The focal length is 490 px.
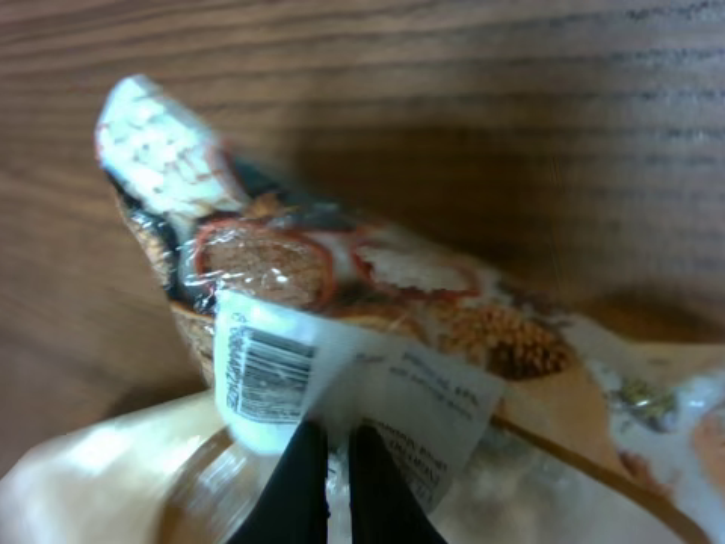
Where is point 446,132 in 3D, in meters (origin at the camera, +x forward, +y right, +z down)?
(0.120, 0.021, -0.034)

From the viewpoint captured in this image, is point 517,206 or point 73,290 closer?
point 517,206

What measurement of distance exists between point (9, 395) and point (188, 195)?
6.33 inches

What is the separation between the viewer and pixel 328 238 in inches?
4.63

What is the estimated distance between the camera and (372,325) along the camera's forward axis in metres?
0.112

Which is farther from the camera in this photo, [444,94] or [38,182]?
[38,182]

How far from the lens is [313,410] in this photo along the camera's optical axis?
0.368 feet

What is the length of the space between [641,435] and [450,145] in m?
0.079

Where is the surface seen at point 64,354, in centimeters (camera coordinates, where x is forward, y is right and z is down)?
(19.3, -12.0, 3.3)

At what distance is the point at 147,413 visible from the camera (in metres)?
0.182

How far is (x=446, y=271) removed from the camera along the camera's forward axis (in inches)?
4.74

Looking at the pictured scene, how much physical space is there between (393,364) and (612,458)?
5.5 centimetres

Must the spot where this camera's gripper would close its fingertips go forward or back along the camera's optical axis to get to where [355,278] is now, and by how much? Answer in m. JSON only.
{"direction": "forward", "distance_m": 0.020}

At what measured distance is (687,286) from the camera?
111 millimetres

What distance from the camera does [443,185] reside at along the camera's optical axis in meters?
0.124

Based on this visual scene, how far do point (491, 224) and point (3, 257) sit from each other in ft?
0.621

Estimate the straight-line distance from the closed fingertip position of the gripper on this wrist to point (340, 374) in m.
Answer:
0.020

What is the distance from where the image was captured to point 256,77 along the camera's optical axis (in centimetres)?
13.4

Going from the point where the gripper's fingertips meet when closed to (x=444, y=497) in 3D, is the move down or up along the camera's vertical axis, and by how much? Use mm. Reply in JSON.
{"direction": "down", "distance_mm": 21}

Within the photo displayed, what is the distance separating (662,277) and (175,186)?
0.121 m

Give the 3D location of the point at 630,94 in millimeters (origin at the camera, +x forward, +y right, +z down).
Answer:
(105, 57, -38)

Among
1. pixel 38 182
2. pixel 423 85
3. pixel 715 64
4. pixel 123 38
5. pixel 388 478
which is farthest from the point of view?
pixel 38 182

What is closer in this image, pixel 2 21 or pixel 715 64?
pixel 715 64

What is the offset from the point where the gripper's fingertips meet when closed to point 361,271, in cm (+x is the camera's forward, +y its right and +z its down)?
(2.1, 0.2, -3.5)

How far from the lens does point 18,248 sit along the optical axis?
0.187m

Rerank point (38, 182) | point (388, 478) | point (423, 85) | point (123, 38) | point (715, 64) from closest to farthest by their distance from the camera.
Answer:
1. point (388, 478)
2. point (715, 64)
3. point (423, 85)
4. point (123, 38)
5. point (38, 182)
